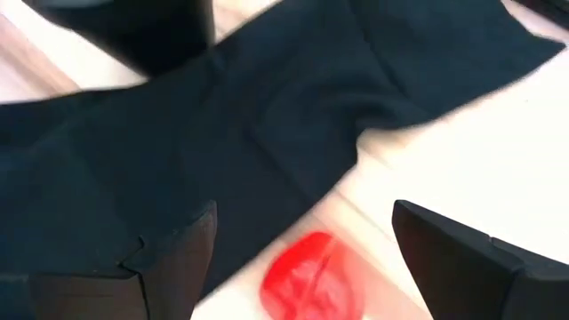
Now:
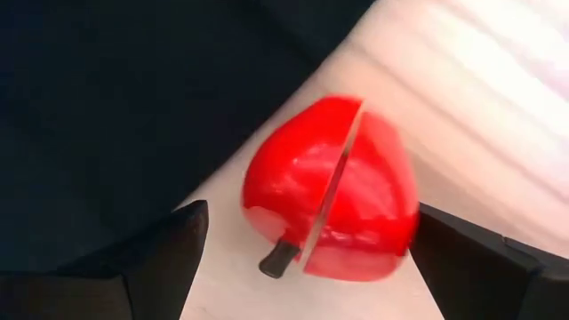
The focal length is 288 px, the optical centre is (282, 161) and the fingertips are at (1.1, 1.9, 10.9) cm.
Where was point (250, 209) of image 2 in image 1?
[264, 296]
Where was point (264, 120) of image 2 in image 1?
[276, 236]
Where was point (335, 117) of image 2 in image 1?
[317, 244]
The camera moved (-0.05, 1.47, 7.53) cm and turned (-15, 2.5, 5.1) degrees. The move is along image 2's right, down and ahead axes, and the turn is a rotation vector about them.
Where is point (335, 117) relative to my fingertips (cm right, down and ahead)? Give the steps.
Same point in image 1: (317, 244)
Lens distortion: small
With the camera's turn undone = (317, 244) rotated by (15, -2.5, -5.1) degrees = (307, 164)
Shift in y = 164 - 117 = 47 px
Pixels from centre = 164 - 161 = 3 px
Depth = (focal length × move down - pixels from centre × move ahead) / shift = (288 × 1.47 - 3 × 7.53) / 47 = (423.36 - 22.59) / 47 = 400.77 / 47 = 8.5 cm
Right of the camera = (x - centre x) × depth / focal length = (335 - 282) × 8.5 / 288 = 1.6 cm
Down from the camera = (y - centre y) × depth / focal length = (117 - 161) × 8.5 / 288 = -1.3 cm
From the fingertips = (right, down, depth) - fingertips = (1.6, -1.3, 8.5) - (1.1, 1.9, 10.9) = (0.5, -3.2, -2.4) cm
Between the fingers? no
